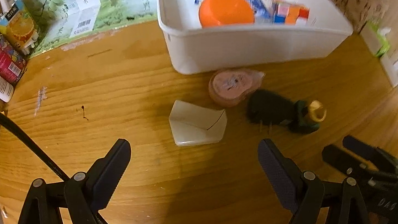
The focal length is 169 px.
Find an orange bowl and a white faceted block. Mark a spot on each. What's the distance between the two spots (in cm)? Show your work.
Orange bowl: at (226, 10), depth ~ 18.3 cm
White faceted block: at (195, 126), depth ~ 16.6 cm
Gap across the image ~ 13.8 cm
Depth gap = 18.3 - 16.6 = 1.7 cm
Total distance = sqrt(gap across the image**2 + depth gap**2) = sqrt(13.8**2 + 1.7**2) = 13.9 cm
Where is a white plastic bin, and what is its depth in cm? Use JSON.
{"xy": [247, 48], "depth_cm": 18.0}
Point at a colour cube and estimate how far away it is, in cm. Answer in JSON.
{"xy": [291, 14], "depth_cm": 20.1}
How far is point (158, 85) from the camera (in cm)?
21.2
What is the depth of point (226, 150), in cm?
17.8
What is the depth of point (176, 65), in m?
0.203
